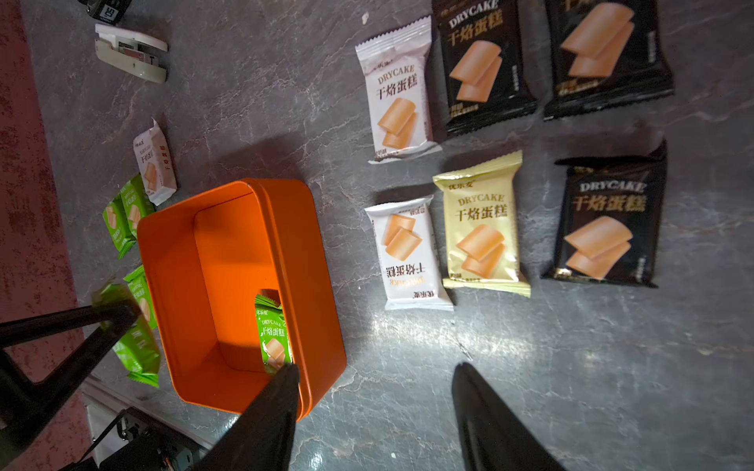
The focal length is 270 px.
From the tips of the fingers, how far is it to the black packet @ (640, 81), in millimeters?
188 millimetres
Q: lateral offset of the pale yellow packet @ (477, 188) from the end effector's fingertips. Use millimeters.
67 millimetres to the right
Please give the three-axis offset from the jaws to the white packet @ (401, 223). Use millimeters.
21 millimetres to the right, 5 millimetres up, 117 millimetres forward
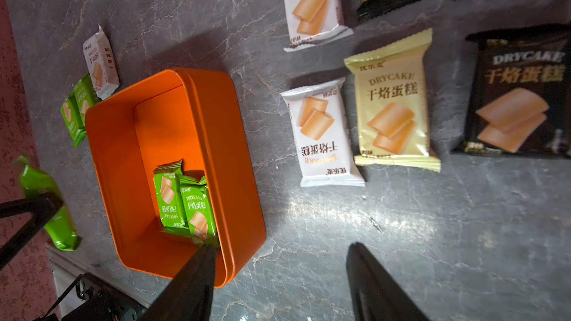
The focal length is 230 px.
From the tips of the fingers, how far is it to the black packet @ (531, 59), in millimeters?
160 millimetres
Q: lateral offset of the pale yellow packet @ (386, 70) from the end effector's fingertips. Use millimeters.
73 millimetres to the right
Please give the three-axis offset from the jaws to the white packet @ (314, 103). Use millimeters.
28 millimetres to the right, 24 millimetres up, 110 millimetres forward
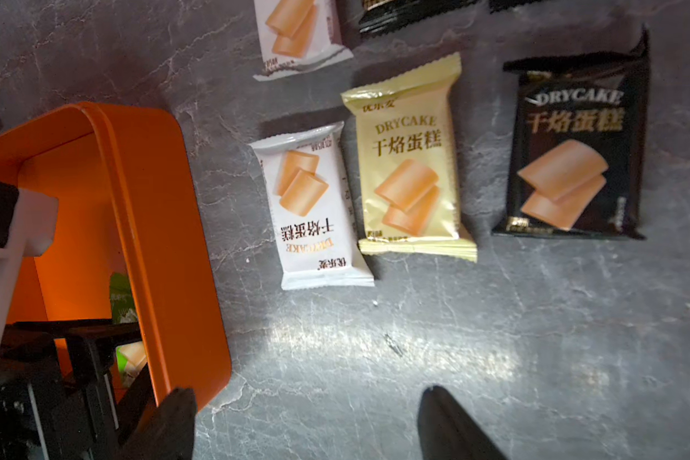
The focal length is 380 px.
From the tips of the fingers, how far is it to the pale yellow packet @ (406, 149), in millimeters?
119 millimetres
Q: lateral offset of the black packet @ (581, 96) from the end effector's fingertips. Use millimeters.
105 millimetres to the right
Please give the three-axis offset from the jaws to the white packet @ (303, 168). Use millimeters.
1 millimetre to the left, 13 millimetres up, 122 millimetres forward
